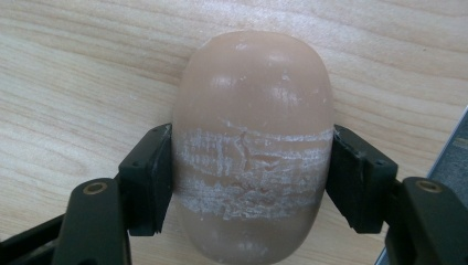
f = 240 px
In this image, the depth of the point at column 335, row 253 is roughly 5 inches.
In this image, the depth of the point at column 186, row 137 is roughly 3 inches.
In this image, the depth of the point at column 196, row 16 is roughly 4 inches.
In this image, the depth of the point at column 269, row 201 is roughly 3 inches.
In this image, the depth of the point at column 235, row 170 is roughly 3 inches.
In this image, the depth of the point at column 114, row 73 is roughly 4 inches.
